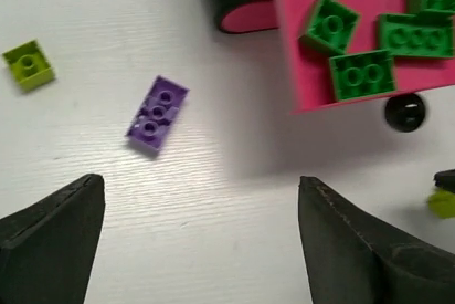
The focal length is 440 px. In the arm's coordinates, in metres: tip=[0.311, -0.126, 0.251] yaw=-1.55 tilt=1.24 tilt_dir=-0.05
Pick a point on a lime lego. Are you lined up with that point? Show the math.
Lime lego: pixel (30, 64)
Spot straight below the gripper: (150, 249)
Offset right in the image ≈ -0.116 m
Offset up in the image ≈ 0.154 m
Image right, in the arm's axes = (cos(yaw), sin(yaw)) = (cos(-1.55), sin(-1.55)) = (0.021, -1.000)
Image up, in the arm's axes = (-sin(yaw), cos(yaw)) = (1.000, 0.021)
Move = offset right * image right + offset up * image up = -0.116 * (0.021, -1.000) + 0.154 * (1.000, 0.021) = (0.152, 0.119) m
New position = tip + move = (0.311, -0.126) + (0.152, 0.119) = (0.463, -0.007) m
Distance to move = sqrt(0.152^2 + 0.119^2) = 0.193 m
Lined up (within 0.02 m)? 0.193 >= 0.02, so no
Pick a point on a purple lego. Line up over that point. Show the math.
Purple lego: pixel (158, 113)
Spot straight below the gripper: (150, 249)
Offset right in the image ≈ -0.001 m
Offset up in the image ≈ 0.118 m
Image right, in the arm's axes = (cos(yaw), sin(yaw)) = (cos(-1.55), sin(-1.55)) = (0.021, -1.000)
Image up, in the arm's axes = (-sin(yaw), cos(yaw)) = (1.000, 0.021)
Move = offset right * image right + offset up * image up = -0.001 * (0.021, -1.000) + 0.118 * (1.000, 0.021) = (0.118, 0.003) m
New position = tip + move = (0.311, -0.126) + (0.118, 0.003) = (0.429, -0.123) m
Distance to move = sqrt(0.118^2 + 0.003^2) = 0.118 m
Lined up already (within 0.02 m)? 0.118 >= 0.02, so no
